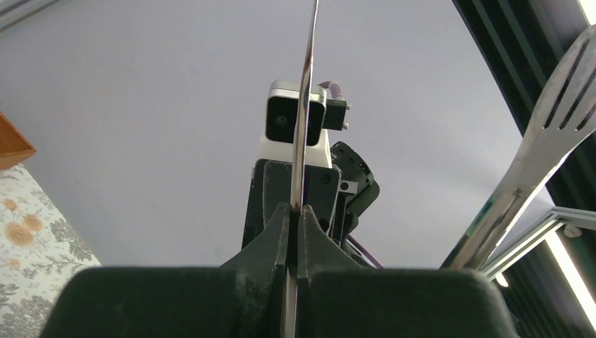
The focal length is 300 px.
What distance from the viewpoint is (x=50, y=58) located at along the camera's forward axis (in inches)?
23.31

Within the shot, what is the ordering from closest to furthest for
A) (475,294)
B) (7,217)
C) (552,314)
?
(475,294)
(7,217)
(552,314)

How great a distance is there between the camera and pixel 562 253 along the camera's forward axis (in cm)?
219.6

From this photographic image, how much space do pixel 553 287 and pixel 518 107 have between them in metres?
1.567

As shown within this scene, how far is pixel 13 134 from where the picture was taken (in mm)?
483

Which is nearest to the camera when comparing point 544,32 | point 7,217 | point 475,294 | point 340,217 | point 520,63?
point 475,294

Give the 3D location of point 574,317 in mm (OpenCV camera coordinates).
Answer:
(2205, 1159, 2405)

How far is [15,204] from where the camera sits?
1.498ft

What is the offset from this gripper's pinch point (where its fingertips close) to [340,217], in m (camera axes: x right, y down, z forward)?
(0.035, 0.017, 0.091)

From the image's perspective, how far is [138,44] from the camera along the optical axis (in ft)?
2.033

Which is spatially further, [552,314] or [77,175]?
[552,314]

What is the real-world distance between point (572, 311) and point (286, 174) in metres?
3.287

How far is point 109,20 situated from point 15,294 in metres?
0.519

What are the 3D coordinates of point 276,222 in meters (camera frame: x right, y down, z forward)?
(-0.009, 0.019, 0.115)

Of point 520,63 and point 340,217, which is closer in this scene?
point 340,217

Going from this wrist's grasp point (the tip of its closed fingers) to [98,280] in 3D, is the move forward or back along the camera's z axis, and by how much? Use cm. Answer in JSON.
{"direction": "back", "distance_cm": 11.7}

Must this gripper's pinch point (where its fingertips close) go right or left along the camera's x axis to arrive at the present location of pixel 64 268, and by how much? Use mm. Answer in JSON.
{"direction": "left", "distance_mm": 366}

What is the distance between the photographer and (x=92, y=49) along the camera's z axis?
0.605 metres

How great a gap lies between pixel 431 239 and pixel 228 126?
1.786ft

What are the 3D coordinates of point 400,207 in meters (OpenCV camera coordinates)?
(0.238, 0.082, 0.710)

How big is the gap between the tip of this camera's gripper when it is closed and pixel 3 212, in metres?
0.509

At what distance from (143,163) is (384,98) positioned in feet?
1.791

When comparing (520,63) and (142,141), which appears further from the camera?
(520,63)

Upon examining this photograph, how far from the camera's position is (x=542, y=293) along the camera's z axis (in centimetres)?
253.7

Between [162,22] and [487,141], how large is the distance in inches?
30.94

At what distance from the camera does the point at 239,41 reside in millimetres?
652

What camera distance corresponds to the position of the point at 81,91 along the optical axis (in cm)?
60.4
